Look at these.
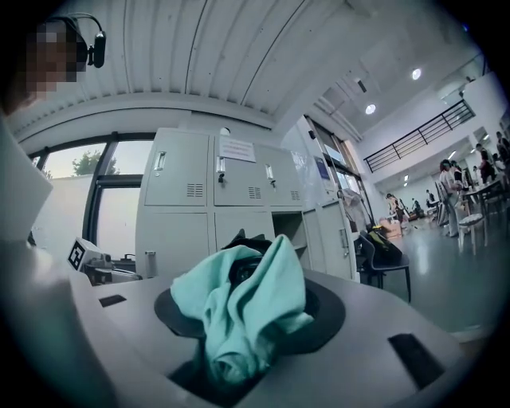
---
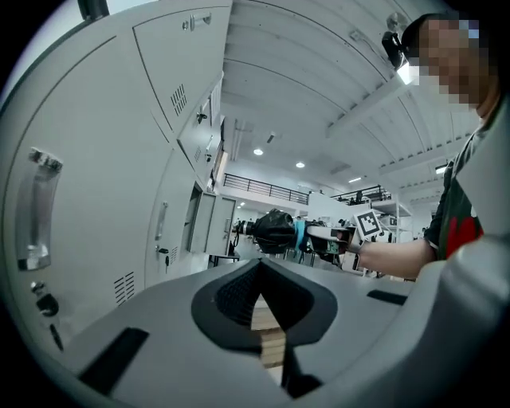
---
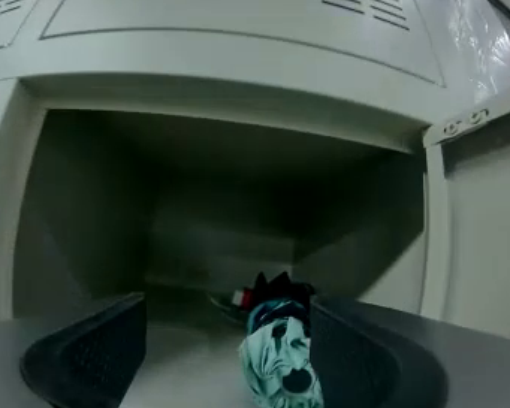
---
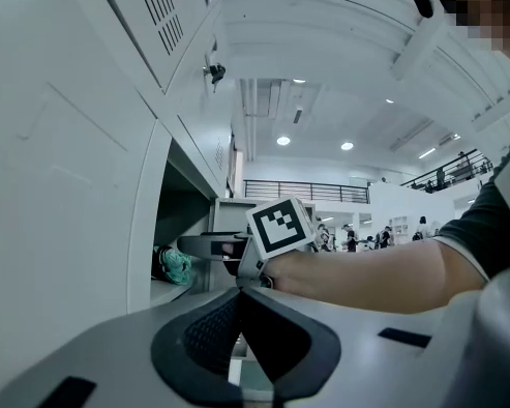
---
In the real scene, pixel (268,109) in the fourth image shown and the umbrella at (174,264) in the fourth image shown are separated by 5.134 meters, point to point.
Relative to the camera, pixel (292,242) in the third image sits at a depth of 0.480 meters.
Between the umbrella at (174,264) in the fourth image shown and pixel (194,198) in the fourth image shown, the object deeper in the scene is pixel (194,198) in the fourth image shown.
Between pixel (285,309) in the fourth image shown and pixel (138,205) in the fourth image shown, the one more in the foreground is pixel (285,309) in the fourth image shown.
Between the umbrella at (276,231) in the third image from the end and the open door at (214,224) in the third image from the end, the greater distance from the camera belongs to the open door.
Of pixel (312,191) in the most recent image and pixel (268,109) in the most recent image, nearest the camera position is pixel (268,109) in the most recent image.
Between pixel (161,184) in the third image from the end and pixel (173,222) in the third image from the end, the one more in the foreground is pixel (161,184) in the third image from the end.
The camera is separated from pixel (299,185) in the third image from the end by 6.921 meters.
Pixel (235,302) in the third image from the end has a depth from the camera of 0.070 meters.
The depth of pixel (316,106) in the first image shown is 3.119 meters.
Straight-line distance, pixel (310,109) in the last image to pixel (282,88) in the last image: 1.050 meters.
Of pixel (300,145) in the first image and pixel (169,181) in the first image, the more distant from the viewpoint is pixel (300,145) in the first image.
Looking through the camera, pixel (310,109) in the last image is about 4.262 meters away.
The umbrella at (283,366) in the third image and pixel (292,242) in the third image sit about 0.344 meters from each other.
